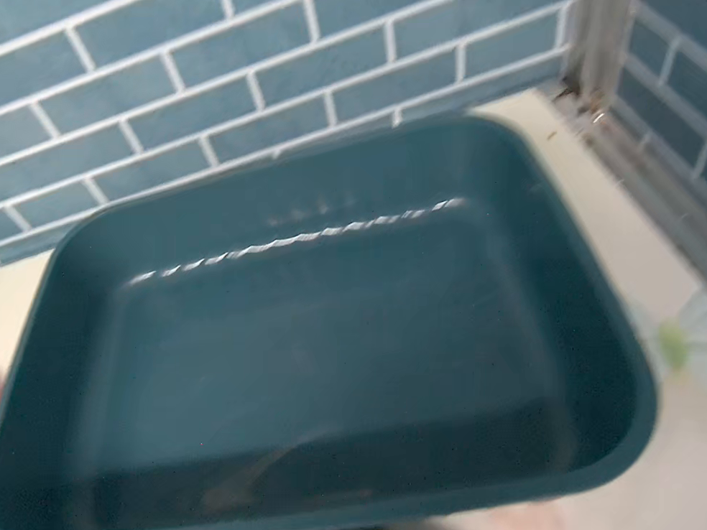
Guess how far the spot at (x=678, y=345) is from the lens. Give it in cm. Just the number. -> 32
The spot at (x=216, y=368) is how far from the camera in cm? Just the number. -> 34
Compute the depth of the spot at (x=186, y=56) in camera coordinates. Give it in cm. Just the number. -> 41
depth of the spot at (x=323, y=243)
Give it in cm. Just the number. -> 40
Which of the spot at (x=192, y=295) or the spot at (x=20, y=411) is the shorter distance from the camera? -> spot at (x=20, y=411)
If I drew a straight line from the spot at (x=192, y=295) to the spot at (x=20, y=411), how long would it be in cm? Just the number. -> 15
What's the camera depth reading for the spot at (x=399, y=37) in cm? Just the number. -> 46
